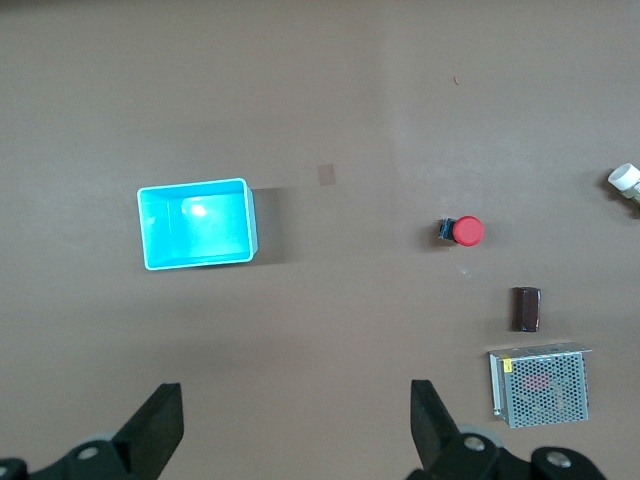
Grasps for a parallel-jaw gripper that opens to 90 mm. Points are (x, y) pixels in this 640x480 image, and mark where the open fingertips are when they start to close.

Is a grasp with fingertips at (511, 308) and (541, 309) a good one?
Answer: Yes

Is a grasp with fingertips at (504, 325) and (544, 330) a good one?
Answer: Yes

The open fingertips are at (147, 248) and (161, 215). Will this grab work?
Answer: No

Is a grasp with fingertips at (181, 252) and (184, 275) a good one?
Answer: Yes

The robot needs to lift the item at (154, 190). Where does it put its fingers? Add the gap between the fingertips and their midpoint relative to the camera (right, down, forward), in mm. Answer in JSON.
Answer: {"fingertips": [[198, 178], [200, 198]], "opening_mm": 27, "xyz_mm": [-169, -77, 529]}

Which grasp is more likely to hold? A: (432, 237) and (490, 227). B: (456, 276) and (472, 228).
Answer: A

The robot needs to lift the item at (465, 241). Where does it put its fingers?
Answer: [[459, 253], [461, 209]]

